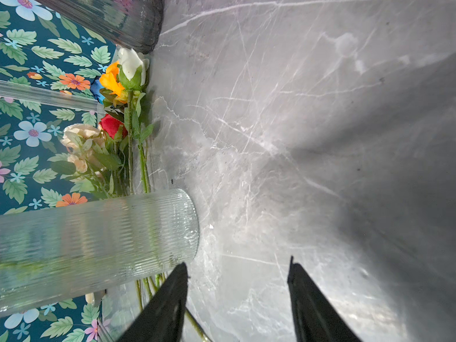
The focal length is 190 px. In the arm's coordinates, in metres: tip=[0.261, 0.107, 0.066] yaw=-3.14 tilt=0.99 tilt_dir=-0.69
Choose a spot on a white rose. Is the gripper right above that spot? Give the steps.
White rose: at (131, 60)
Spot straight below the gripper: (296, 248)
Error right in the image ~ -0.263 m
Error up in the image ~ 0.226 m
Image right, in the arm's axes = (cos(yaw), sin(yaw)) = (cos(-3.14), sin(-3.14)) = (-1.000, -0.002)
Image up, in the arm's axes = (-sin(yaw), cos(yaw)) = (0.002, -1.000)
Move = error right * image right + error up * image up = -0.263 * (-1.000, -0.002) + 0.226 * (0.002, -1.000) = (0.263, -0.225) m
Goal = tip + move = (0.261, 0.107) + (0.263, -0.225) = (0.524, -0.118) m
Length of the move = sqrt(0.263**2 + (-0.225)**2) = 0.346 m
Lined up (within 0.02 m)? 0.346 >= 0.02, so no
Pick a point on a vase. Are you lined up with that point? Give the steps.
Vase: at (23, 261)
Spot straight below the gripper: (296, 248)
Error right in the image ~ -0.142 m
Error up in the image ~ -0.013 m
Image right, in the arm's axes = (cos(yaw), sin(yaw)) = (cos(-3.14), sin(-3.14)) = (-1.000, -0.002)
Image up, in the arm's axes = (-sin(yaw), cos(yaw)) = (0.002, -1.000)
Move = error right * image right + error up * image up = -0.142 * (-1.000, -0.002) + (-0.013) * (0.002, -1.000) = (0.142, 0.013) m
Goal = tip + move = (0.261, 0.107) + (0.142, 0.013) = (0.403, 0.120) m
Length of the move = sqrt(0.142**2 + 0.013**2) = 0.143 m
Lined up (within 0.02 m)? 0.143 >= 0.02, so no
